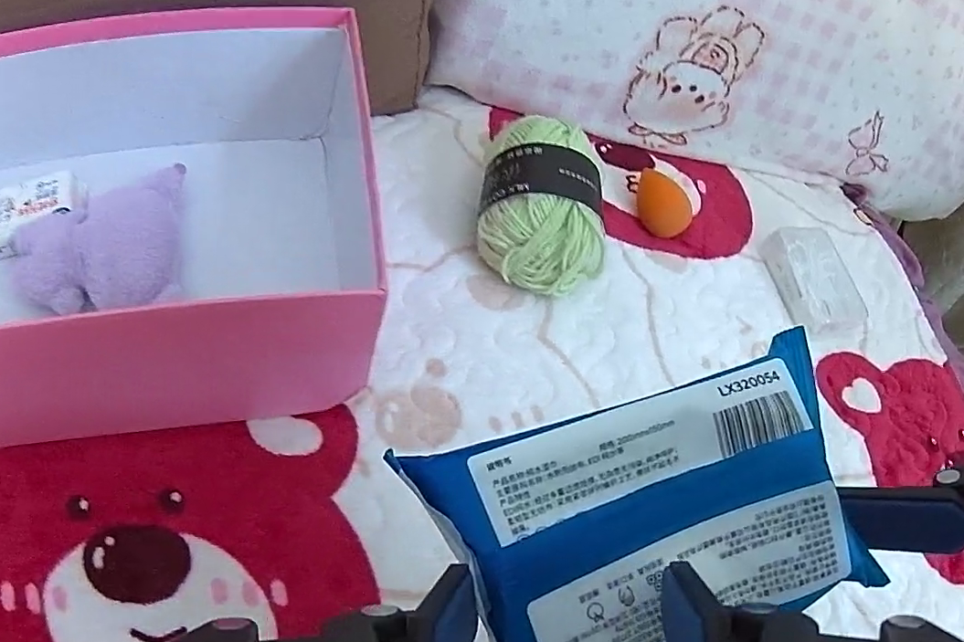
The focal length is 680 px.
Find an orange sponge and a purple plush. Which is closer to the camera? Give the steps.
Orange sponge: pixel (662, 201), depth ≈ 47.2 cm
Purple plush: pixel (104, 260), depth ≈ 28.6 cm
Compare the depths: 28.6 < 47.2
Answer: purple plush
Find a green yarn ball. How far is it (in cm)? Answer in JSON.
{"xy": [543, 224], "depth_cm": 37.6}
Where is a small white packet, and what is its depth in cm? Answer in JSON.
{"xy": [17, 219], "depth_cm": 28.3}
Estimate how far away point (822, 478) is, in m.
0.174
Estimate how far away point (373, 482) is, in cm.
33.4
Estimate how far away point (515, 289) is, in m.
0.416
